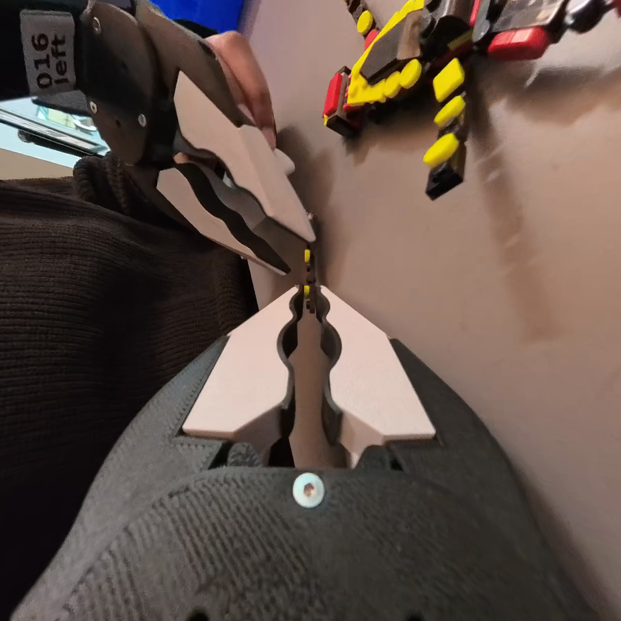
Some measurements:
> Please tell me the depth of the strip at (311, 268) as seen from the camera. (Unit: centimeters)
15.9 cm
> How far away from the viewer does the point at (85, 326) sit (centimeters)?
21.3 cm
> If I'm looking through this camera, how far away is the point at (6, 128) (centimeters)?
263.7 cm
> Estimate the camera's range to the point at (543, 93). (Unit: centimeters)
7.9 cm
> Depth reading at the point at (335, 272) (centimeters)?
15.5 cm
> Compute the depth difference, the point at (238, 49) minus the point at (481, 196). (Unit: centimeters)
6.9 cm
